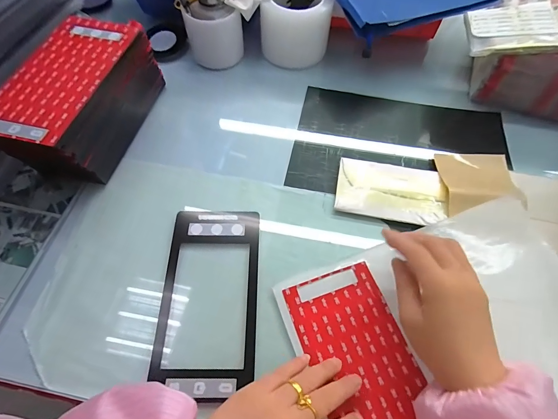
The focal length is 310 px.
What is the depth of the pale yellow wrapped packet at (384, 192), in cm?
38.9
